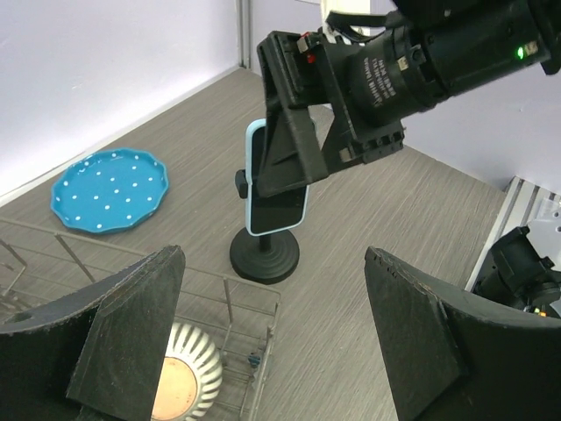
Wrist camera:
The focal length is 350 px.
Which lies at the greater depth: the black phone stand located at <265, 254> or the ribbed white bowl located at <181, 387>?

The black phone stand.

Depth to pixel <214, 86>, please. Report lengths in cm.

85.8 centimeters.

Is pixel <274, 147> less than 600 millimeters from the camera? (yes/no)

Yes.

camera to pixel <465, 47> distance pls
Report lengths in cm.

18.2 centimeters.

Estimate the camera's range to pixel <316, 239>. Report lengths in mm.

585 millimeters.

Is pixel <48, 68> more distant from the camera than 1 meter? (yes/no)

No.

